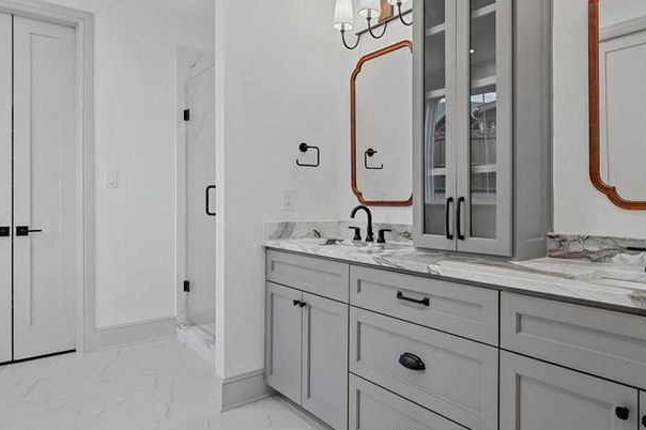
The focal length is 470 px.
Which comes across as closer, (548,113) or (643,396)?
(643,396)

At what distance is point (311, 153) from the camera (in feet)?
9.56

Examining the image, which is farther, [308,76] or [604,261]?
[308,76]

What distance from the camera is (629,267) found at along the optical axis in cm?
155

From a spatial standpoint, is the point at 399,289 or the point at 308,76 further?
the point at 308,76

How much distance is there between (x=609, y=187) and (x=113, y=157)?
10.9 feet

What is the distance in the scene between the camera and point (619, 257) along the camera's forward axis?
1598 mm

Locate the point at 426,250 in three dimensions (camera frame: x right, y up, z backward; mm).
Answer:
(464, -157, -2083)

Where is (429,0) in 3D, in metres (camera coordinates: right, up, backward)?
(0.48, 0.96, -2.03)

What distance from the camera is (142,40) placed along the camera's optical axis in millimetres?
3765

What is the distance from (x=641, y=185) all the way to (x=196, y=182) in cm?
335

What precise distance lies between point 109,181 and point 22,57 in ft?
3.31

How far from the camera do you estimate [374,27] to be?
2657 mm

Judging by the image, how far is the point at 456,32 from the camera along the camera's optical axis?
1.88 m

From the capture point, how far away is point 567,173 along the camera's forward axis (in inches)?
69.7

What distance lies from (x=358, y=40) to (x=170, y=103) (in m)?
1.79

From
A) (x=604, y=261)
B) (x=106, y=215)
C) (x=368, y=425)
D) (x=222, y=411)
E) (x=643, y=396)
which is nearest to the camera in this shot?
(x=643, y=396)

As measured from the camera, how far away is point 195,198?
4093mm

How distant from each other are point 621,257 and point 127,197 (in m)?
3.32

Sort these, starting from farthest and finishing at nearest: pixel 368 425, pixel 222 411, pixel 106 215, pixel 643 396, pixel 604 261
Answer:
pixel 106 215 → pixel 222 411 → pixel 368 425 → pixel 604 261 → pixel 643 396

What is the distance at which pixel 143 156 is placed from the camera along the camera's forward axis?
3.79m

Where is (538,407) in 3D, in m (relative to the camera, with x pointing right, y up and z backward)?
(0.61, -0.54, -1.33)

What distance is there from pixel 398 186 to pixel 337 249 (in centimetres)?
62
